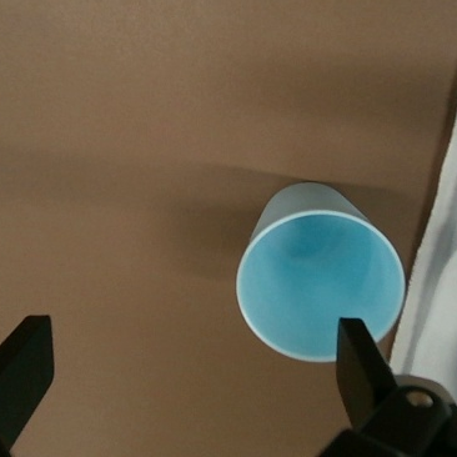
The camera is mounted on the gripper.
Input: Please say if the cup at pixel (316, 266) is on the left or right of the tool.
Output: Right
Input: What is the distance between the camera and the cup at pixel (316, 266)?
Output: Approximately 30.0cm
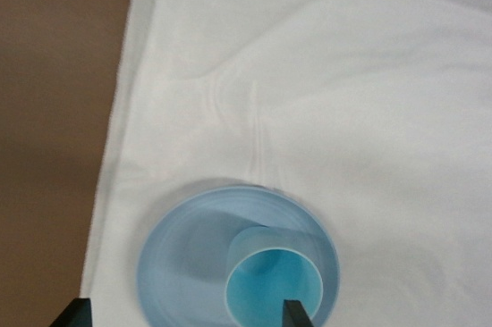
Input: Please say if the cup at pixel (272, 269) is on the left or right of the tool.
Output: Right
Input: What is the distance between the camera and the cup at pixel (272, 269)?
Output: Approximately 33.8cm
